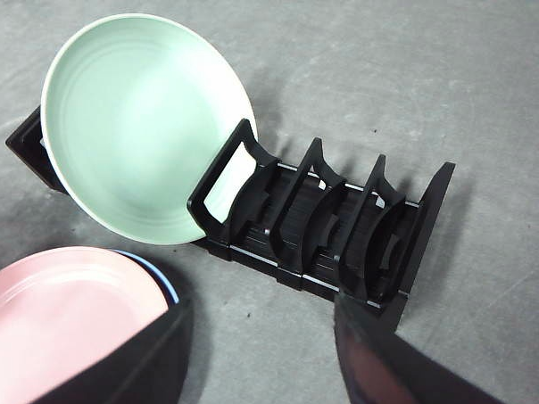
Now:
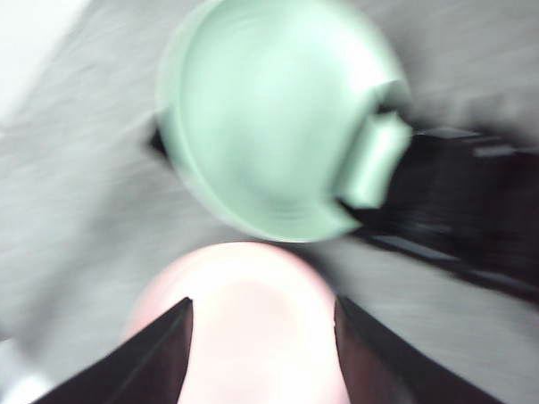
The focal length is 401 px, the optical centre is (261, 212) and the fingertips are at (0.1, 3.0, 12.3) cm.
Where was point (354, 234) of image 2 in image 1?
[198, 243]
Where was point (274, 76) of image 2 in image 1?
[149, 99]
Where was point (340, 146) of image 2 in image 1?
[206, 167]
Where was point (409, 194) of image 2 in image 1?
[249, 212]
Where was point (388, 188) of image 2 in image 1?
[233, 206]
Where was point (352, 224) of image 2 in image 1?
[201, 233]
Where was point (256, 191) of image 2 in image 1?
[123, 198]
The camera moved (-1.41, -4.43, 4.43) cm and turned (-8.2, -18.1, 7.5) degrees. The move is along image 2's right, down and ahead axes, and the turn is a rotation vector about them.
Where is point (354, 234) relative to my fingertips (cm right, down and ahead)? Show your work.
Match in image 1: (198, 243)
Lens distortion: small
Corrected for the turn = (198, 243) rotated by (8.2, 18.1, -7.5) degrees = (326, 185)
Disparity in y = 185 - 234 = -49 px
Pixels from centre = 185 - 212 = -27 px
Depth = (focal length * move down - pixels from centre * move ahead) / disparity = (401 * (-4.43) - (-27) * 4.43) / (-49) = (-1776.43 - (-119.61)) / (-49) = -1656.82 / (-49) = 33.8 cm
Right of the camera = (x - centre x) * depth / focal length = (354 - 261) * 33.8 / 401 = 7.8 cm
Down from the camera = (y - centre y) * depth / focal length = (234 - 212) * 33.8 / 401 = 1.9 cm
From the fingertips = (right, down, depth) - fingertips = (7.8, 1.9, 33.8) - (0.1, 3.0, 12.3) = (7.7, -1.1, 21.5) cm
Is that point where the fingertips would close? no
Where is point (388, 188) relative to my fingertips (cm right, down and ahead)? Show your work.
Match in image 1: (233, 206)
Lens distortion: small
Corrected for the turn = (233, 206) rotated by (8.2, 18.1, -7.5) degrees = (358, 142)
Disparity in y = 142 - 188 = -46 px
Pixels from centre = 142 - 212 = -70 px
Depth = (focal length * move down - pixels from centre * move ahead) / disparity = (401 * (-4.43) - (-70) * 4.43) / (-46) = (-1776.43 - (-310.1)) / (-46) = -1466.33 / (-46) = 31.9 cm
Right of the camera = (x - centre x) * depth / focal length = (388 - 261) * 31.9 / 401 = 10.1 cm
Down from the camera = (y - centre y) * depth / focal length = (188 - 212) * 31.9 / 401 = -1.9 cm
From the fingertips = (right, down, depth) - fingertips = (10.1, -1.9, 31.9) - (0.1, 3.0, 12.3) = (10.0, -4.9, 19.6) cm
Is that point where the fingertips would close? no
